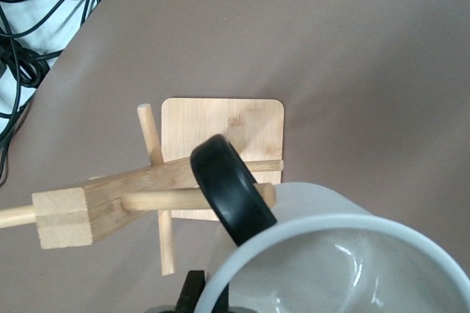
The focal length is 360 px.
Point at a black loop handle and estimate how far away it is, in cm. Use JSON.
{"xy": [224, 179], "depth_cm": 11.8}
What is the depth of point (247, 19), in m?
0.460
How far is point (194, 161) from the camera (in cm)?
12.2
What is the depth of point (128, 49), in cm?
49.1
